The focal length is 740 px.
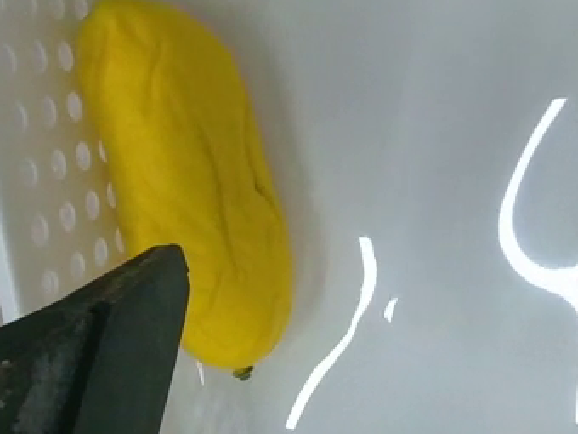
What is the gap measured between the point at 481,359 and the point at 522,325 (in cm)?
1.9

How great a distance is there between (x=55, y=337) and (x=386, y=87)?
0.169 metres

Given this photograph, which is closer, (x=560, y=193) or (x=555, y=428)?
(x=560, y=193)

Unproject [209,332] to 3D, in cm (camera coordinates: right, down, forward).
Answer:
(-2.3, 3.5, 23.1)

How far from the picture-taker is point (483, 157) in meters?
0.248

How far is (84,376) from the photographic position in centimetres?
10.5

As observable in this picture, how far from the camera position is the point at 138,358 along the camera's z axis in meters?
0.126

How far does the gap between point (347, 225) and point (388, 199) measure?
0.67 inches

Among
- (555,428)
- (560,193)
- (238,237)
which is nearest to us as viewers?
(238,237)

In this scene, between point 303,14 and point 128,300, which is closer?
point 128,300

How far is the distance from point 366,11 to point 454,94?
4.1 centimetres

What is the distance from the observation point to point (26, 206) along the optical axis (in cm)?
19.5

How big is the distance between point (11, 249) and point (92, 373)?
0.091 metres

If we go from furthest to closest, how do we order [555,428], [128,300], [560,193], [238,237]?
[555,428], [560,193], [238,237], [128,300]

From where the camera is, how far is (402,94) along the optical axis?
246 millimetres

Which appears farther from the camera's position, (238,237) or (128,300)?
(238,237)

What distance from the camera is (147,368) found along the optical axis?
13.0cm

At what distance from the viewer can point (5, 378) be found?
0.087 meters

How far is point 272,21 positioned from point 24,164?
9.5cm

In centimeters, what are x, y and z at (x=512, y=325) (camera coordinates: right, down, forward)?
(8.1, 3.9, 26.0)

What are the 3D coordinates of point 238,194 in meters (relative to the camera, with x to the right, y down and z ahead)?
(-0.014, -0.007, 0.226)

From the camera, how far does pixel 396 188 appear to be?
25.4 cm

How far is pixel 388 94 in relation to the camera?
247 millimetres
